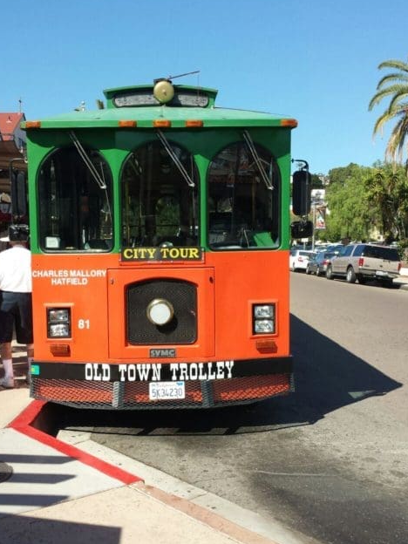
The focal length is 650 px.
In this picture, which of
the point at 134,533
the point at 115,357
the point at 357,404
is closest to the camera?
the point at 134,533

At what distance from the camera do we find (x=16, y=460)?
198 inches

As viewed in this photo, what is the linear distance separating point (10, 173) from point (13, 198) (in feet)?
0.86

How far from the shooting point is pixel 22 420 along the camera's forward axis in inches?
238

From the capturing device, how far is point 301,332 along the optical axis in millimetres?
12996

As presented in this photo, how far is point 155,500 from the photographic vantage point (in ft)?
14.4

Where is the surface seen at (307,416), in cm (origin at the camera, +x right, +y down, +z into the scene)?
(114, 160, 718)

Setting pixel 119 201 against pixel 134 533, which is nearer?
pixel 134 533

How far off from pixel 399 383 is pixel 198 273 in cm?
418

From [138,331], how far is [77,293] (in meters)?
0.67

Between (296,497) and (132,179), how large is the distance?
3.14 metres

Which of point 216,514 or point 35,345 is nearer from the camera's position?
point 216,514

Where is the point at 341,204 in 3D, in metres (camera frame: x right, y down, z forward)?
(13.79, -6.79, 65.48)

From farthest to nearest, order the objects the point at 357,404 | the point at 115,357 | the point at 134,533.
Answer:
the point at 357,404, the point at 115,357, the point at 134,533

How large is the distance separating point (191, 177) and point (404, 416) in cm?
362

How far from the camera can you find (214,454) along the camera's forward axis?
583 centimetres

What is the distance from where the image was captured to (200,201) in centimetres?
607

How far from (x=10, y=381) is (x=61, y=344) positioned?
179 cm

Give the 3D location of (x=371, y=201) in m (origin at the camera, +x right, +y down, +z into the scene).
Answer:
(10.86, -4.54, 42.20)

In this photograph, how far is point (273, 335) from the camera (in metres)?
6.13

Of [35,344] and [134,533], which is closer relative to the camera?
[134,533]

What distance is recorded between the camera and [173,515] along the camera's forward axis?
416 cm

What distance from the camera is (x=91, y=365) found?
593 cm
